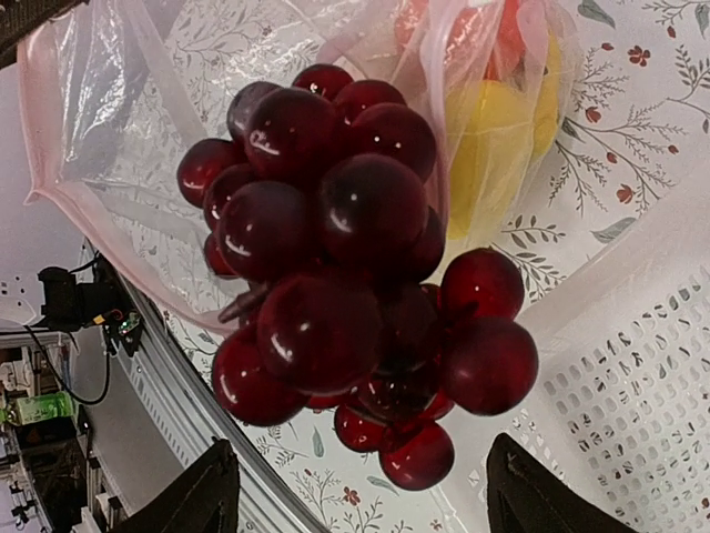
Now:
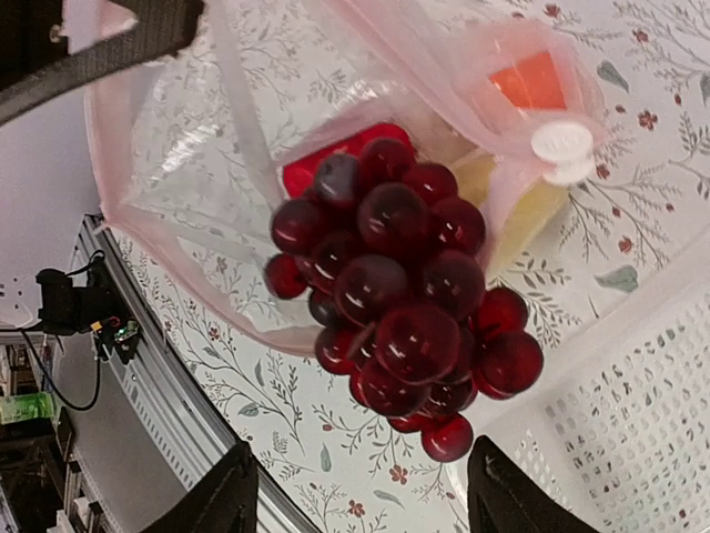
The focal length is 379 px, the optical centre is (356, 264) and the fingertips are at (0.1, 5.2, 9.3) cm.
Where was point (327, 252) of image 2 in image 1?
[224, 193]
